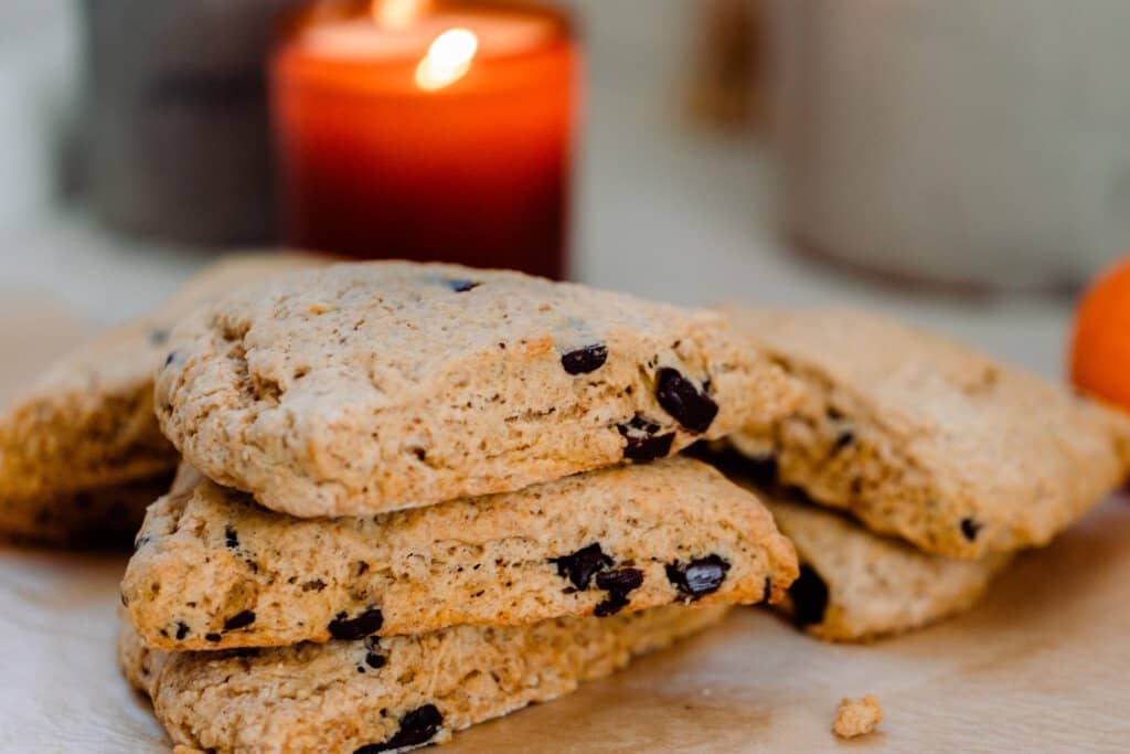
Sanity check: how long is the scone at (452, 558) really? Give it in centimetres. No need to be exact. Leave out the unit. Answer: 10
